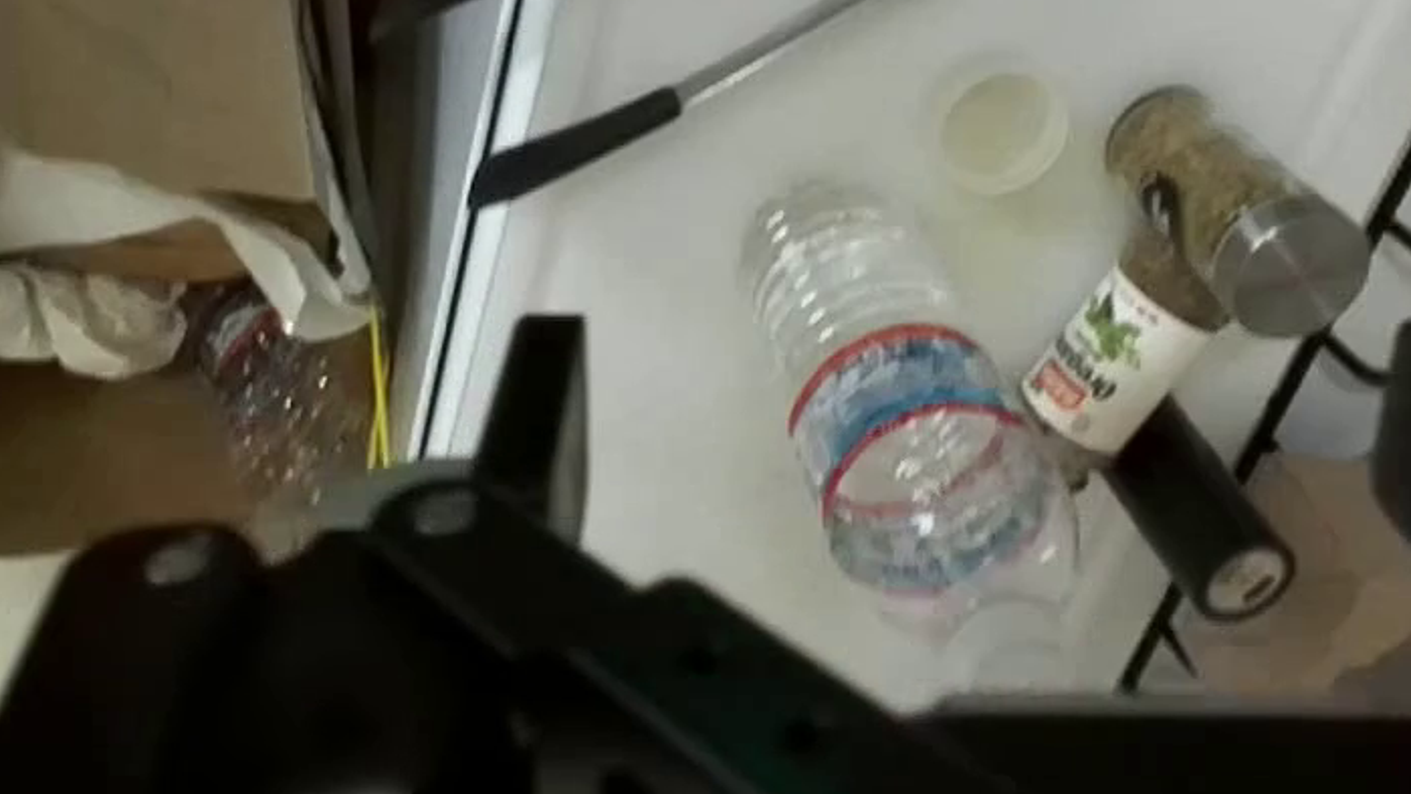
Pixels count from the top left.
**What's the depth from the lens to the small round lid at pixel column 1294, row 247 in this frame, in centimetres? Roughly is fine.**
Its depth is about 43 cm.

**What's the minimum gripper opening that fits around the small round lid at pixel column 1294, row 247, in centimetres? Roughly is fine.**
Looks like 4 cm.

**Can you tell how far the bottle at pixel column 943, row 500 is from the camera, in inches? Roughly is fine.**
Close to 14 in.

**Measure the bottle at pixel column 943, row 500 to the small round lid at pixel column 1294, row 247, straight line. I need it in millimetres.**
It comes to 142 mm.

